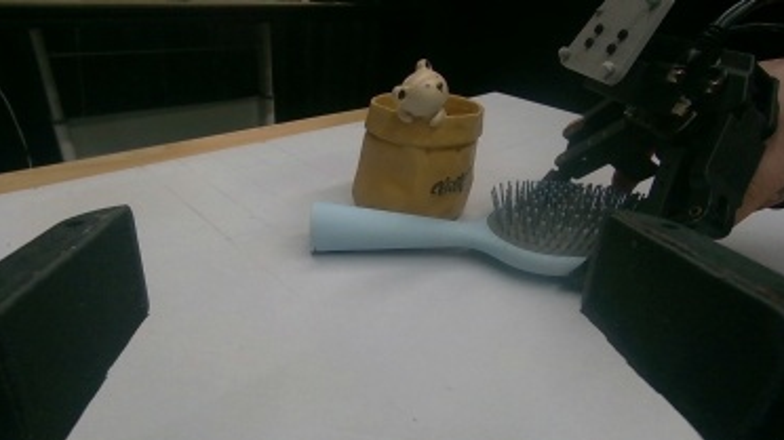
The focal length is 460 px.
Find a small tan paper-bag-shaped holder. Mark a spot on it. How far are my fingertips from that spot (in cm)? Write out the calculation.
Where the fingertips would meet: at (362, 233), depth ≈ 10.8 cm
Small tan paper-bag-shaped holder: at (414, 175), depth ≈ 28.4 cm
Forward = object depth - fingertip depth = 28.4 - 10.8 = 17.6 cm
Right of the fingertips ≈ 4.0 cm
Down from the fingertips ≈ -4.4 cm
Total distance = √(forward² + right² + down²) = √(17.6² + 4.0² + (-4.4)²) = 18.6 cm
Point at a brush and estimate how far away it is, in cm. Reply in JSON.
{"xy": [538, 232], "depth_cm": 26.3}
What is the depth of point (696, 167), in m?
0.205
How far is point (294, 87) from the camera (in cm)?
193.9
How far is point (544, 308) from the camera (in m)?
0.244
